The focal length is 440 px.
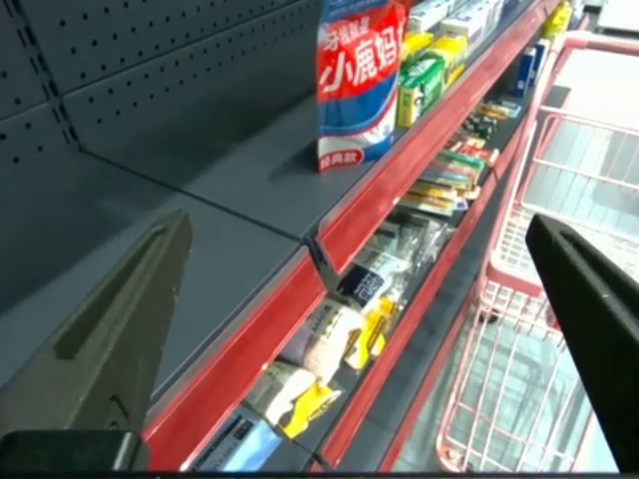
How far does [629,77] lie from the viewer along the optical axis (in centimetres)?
291.2

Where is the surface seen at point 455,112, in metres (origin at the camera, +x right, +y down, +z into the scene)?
(0.173, -0.161, 0.556)

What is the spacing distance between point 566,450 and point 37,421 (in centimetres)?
133.7

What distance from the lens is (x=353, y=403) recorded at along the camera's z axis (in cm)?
70.2

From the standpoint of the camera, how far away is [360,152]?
0.410 metres

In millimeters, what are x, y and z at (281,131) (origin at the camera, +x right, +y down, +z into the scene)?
(-42, -118, 483)

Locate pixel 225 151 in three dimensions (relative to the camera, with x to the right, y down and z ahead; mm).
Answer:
(-98, -92, 460)

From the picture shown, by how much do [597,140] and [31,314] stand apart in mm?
2680

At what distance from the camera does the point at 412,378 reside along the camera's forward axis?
3.828 ft

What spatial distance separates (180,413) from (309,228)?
16.3 cm

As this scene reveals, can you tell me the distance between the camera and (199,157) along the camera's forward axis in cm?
45.2

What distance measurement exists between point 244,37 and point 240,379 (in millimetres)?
530

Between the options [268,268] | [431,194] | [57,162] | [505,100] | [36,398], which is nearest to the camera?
[36,398]

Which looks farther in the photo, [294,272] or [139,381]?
[294,272]

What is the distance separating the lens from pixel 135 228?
0.372 m

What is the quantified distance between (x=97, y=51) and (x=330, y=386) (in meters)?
0.560

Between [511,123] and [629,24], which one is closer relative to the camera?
[511,123]

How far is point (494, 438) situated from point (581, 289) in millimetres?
1214

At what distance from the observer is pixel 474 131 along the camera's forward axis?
4.342ft

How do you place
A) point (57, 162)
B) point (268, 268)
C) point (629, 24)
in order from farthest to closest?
point (629, 24)
point (57, 162)
point (268, 268)

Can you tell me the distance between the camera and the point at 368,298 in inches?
28.87

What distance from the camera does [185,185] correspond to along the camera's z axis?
41.3cm

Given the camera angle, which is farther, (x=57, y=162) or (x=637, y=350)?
(x=57, y=162)
